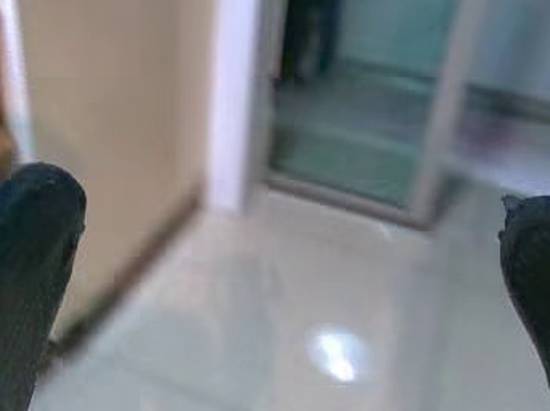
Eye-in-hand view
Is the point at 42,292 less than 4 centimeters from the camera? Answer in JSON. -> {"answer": false}
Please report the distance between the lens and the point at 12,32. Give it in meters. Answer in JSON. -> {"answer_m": 0.697}
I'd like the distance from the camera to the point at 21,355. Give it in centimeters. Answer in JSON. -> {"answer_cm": 8.2}
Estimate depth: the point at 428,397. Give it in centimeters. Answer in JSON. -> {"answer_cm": 101.1}
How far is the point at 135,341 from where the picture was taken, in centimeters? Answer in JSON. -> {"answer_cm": 103.1}
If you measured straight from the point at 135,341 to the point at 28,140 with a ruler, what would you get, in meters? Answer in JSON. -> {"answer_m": 0.394}
